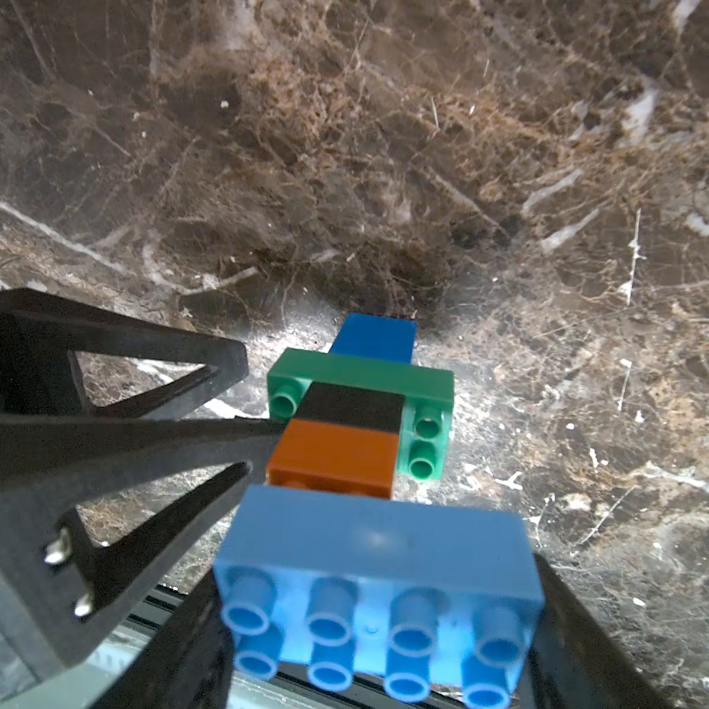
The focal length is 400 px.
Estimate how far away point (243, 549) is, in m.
0.08
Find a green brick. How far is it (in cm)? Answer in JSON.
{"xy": [302, 367], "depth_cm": 13.6}
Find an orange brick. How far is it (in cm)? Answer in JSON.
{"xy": [329, 459], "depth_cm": 10.3}
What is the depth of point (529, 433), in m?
0.20
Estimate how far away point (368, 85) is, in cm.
14.9
